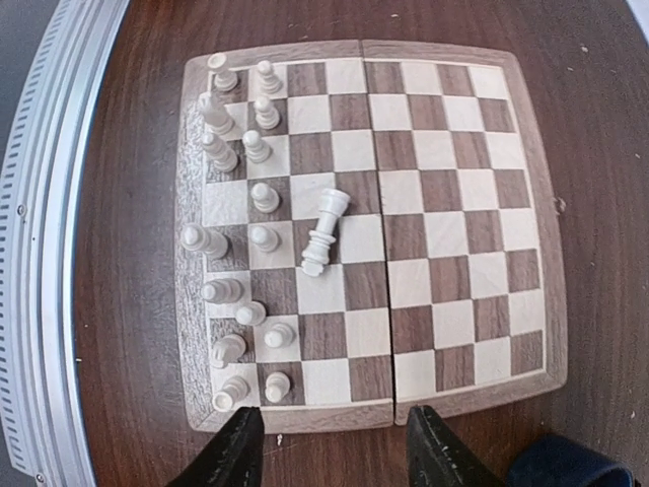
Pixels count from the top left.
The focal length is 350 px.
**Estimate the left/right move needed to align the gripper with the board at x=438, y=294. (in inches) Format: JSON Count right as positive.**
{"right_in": 2.7}

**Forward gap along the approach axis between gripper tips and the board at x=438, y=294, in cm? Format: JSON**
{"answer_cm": 12.4}

